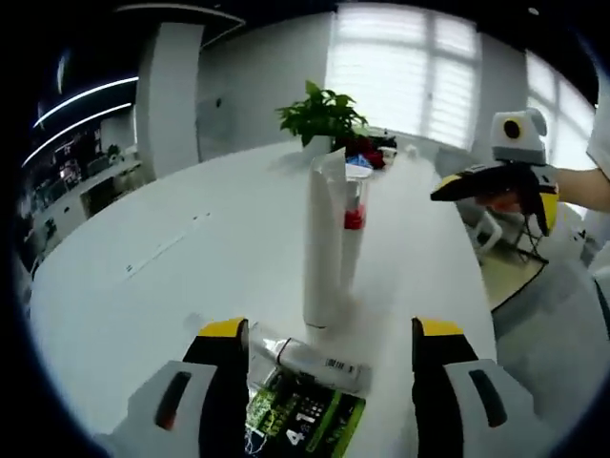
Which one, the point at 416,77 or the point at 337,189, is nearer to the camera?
the point at 337,189

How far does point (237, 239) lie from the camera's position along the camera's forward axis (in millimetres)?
345

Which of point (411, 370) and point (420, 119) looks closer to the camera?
point (411, 370)

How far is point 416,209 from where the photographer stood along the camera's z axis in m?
0.526

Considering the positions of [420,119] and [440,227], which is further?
[420,119]

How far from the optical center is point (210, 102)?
2.245 meters

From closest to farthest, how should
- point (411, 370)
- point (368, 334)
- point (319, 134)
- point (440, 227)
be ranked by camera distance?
1. point (411, 370)
2. point (368, 334)
3. point (440, 227)
4. point (319, 134)

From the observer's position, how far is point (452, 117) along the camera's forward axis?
1541mm

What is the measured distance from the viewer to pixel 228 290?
9.73 inches

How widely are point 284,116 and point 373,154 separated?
1.466 feet

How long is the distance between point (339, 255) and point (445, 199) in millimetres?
138

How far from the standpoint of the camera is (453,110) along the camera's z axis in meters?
1.491

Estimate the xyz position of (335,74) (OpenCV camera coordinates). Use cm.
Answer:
(11.5, -177.5, 172.3)

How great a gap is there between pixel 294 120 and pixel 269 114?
6.038 feet

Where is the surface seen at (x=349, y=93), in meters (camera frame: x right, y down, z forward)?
(0.269, -1.533, 1.801)

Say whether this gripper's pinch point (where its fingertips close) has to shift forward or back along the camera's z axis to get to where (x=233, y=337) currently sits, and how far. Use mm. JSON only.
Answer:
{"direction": "back", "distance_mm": 45}

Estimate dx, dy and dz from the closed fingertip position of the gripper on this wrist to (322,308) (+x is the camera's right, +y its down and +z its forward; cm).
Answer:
(0.1, 1.4, 4.4)

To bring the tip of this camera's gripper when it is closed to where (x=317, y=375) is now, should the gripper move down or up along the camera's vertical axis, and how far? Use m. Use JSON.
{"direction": "down", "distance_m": 0.073}

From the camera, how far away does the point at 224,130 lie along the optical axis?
2438mm

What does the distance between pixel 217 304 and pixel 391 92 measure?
7.524 feet

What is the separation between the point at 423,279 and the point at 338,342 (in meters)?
0.178

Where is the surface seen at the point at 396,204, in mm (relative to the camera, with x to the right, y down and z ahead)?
(201, -85, 539)

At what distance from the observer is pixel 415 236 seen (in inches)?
15.85

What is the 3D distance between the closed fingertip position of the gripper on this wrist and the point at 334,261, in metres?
0.038

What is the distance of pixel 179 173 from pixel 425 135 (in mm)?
2174

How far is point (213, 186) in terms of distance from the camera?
0.573 meters

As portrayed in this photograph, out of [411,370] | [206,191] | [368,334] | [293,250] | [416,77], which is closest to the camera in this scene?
[411,370]
